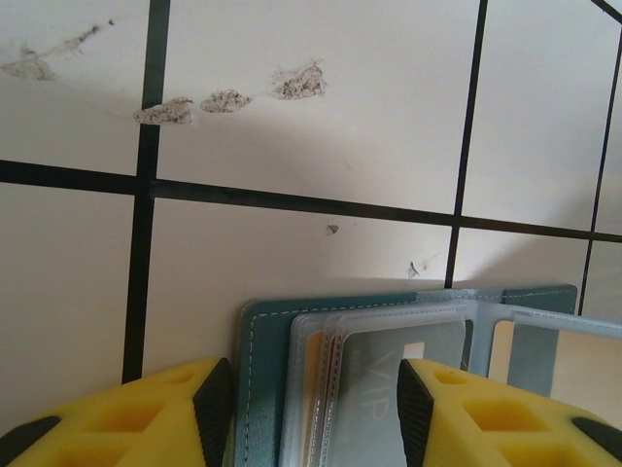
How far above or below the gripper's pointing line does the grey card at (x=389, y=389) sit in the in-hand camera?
Aligning the fingers with the grey card at (x=389, y=389), as seen in the wrist camera, takes a vertical move of 1.7 centimeters down.
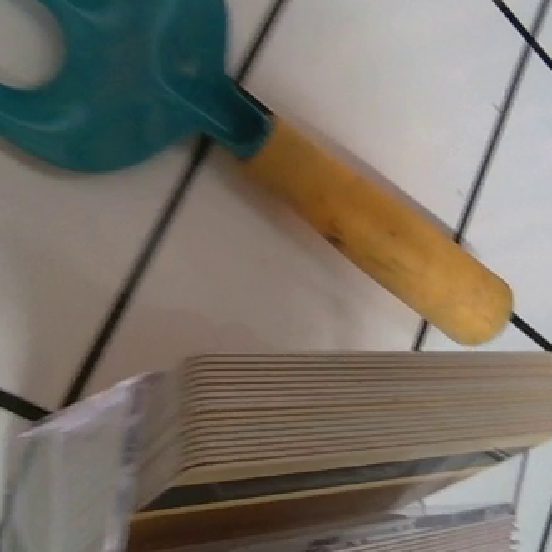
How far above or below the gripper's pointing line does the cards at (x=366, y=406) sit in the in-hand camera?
Aligning the fingers with the cards at (x=366, y=406), as seen in the wrist camera, takes a vertical move of 0.3 centimeters up.
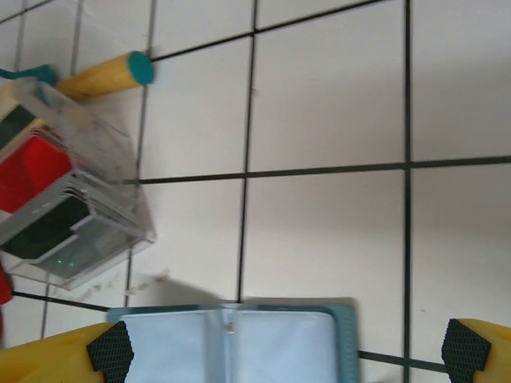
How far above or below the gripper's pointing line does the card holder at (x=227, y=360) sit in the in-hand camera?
Aligning the fingers with the card holder at (x=227, y=360), as seen in the wrist camera, takes a vertical move of 10.5 centimeters down.
